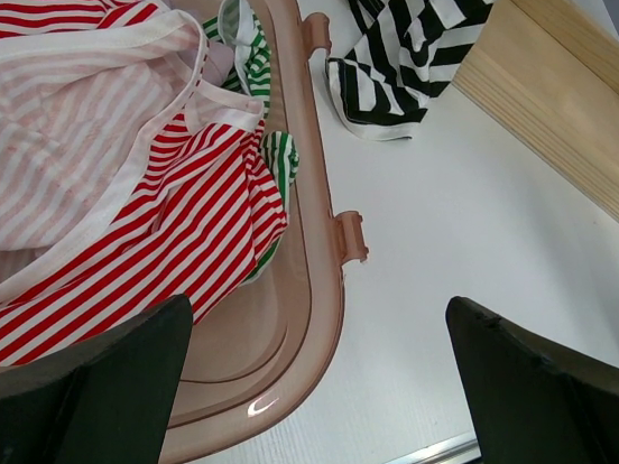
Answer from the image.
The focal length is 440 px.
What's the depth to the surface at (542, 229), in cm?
About 53.3 cm.
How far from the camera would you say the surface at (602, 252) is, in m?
About 0.553 m.
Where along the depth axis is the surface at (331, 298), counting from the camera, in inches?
About 12.1 in.
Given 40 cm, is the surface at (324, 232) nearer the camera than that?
Yes.
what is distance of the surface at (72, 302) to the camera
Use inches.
About 9.4 in.
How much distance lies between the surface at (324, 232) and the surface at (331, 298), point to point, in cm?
About 4.9 cm.
